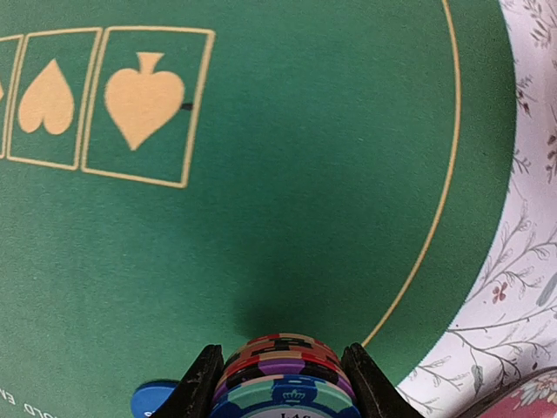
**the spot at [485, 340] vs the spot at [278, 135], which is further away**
spot at [485, 340]

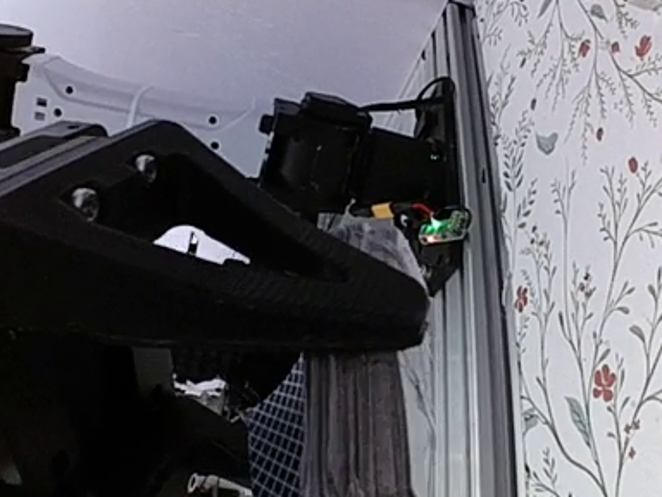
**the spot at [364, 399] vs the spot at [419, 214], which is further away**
spot at [419, 214]

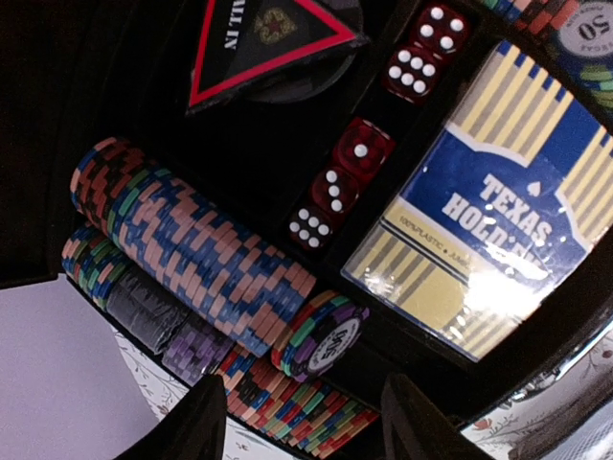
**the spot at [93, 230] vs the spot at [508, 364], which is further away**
spot at [93, 230]

